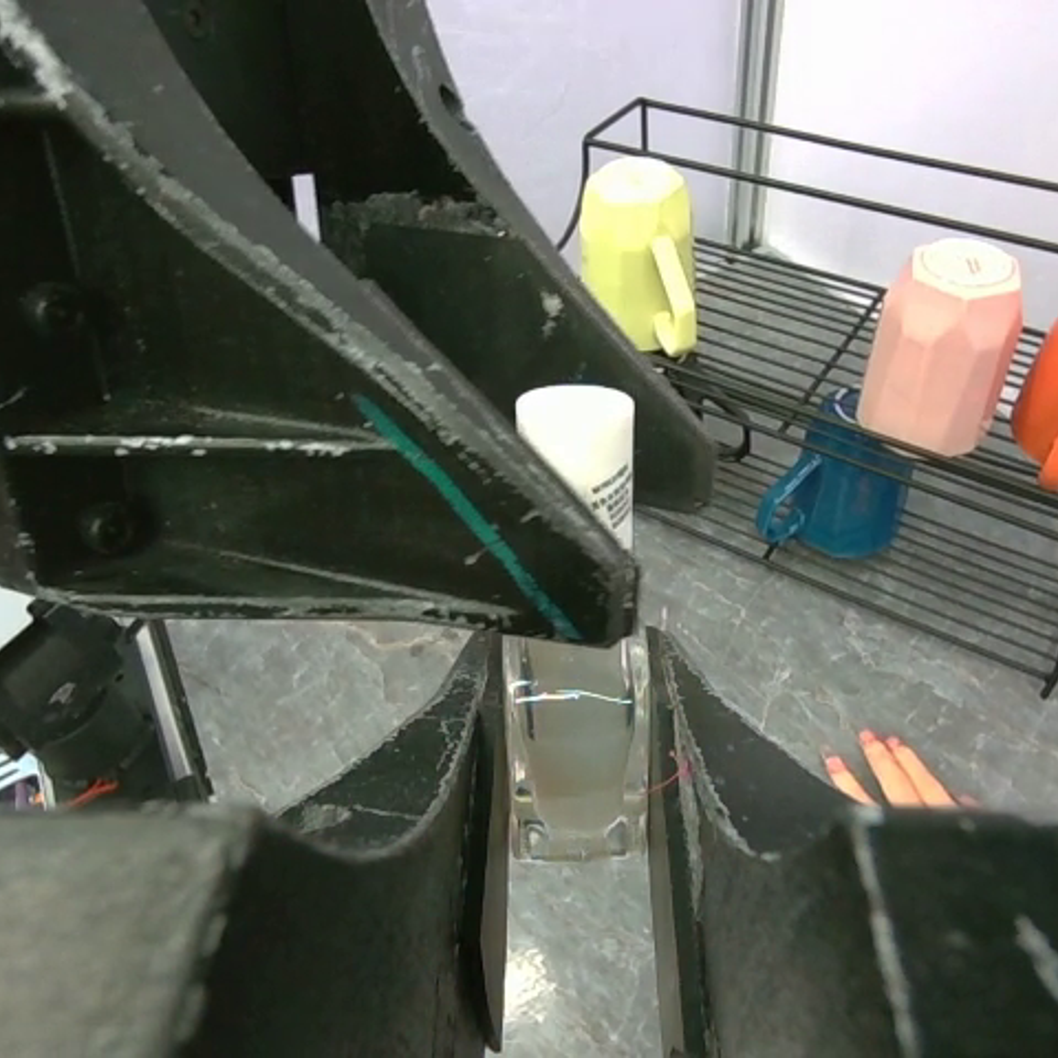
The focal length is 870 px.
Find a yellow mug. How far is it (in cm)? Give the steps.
Pixel: (635, 208)
Endpoints: (583, 260), (693, 256)
Span in pixels = √((693 - 583)² + (260 - 256)²) = 110 px
Actual span ≈ 7.4 cm
Distance from the camera = focal length × actual span / span in pixels = 870 × 7.4 / 110 = 58.5 cm
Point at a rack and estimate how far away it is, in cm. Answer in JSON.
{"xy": [1003, 567], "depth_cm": 64.7}
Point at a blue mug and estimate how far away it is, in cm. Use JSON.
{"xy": [832, 505], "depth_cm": 61.9}
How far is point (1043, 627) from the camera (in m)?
0.611
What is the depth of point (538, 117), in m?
0.794
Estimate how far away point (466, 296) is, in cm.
15.0
